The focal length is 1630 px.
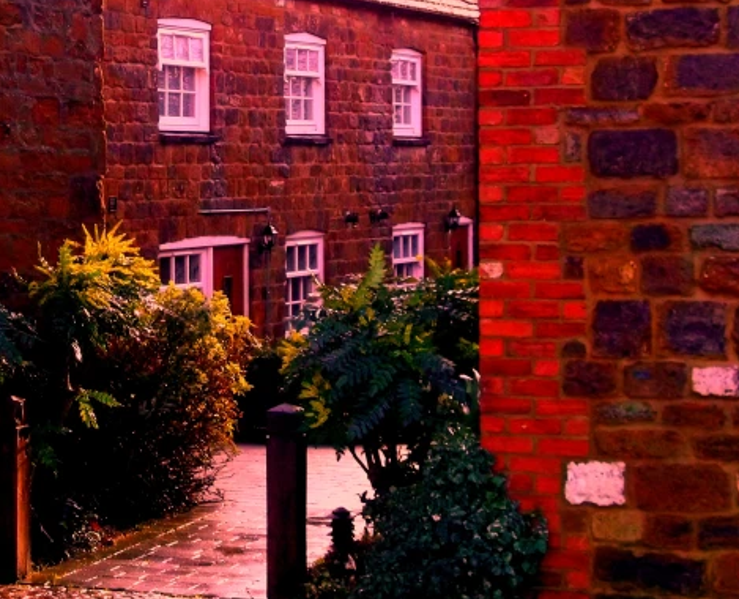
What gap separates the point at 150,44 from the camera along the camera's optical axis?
1719 centimetres

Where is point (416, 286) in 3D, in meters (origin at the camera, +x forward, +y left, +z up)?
(9.33, -0.27, 0.08)

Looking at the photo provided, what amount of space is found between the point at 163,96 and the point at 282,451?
9860 mm

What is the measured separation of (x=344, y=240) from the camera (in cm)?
2122

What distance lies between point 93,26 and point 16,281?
2229 mm

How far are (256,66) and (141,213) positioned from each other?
2.99 meters

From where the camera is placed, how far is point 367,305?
9031mm

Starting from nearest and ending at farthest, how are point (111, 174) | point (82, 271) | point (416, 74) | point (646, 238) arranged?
point (646, 238)
point (82, 271)
point (111, 174)
point (416, 74)

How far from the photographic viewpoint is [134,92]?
1697cm

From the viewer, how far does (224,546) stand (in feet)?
34.8

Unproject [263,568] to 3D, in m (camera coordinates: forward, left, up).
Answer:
(9.89, 0.64, -1.63)

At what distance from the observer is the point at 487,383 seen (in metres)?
7.83

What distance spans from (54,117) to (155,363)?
2.07 m

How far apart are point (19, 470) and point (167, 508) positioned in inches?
108

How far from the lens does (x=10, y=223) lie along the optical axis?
11751mm

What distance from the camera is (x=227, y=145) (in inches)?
733

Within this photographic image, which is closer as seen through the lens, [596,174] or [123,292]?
[596,174]

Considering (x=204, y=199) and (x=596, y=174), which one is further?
(x=204, y=199)

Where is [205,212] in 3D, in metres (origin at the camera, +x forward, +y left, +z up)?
(18.15, 1.83, 0.98)

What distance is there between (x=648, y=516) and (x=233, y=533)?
4.16 m

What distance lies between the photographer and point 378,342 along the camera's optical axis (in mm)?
8730

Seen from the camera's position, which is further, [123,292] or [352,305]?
[123,292]

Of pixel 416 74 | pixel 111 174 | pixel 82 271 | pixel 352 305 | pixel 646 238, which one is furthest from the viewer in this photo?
pixel 416 74
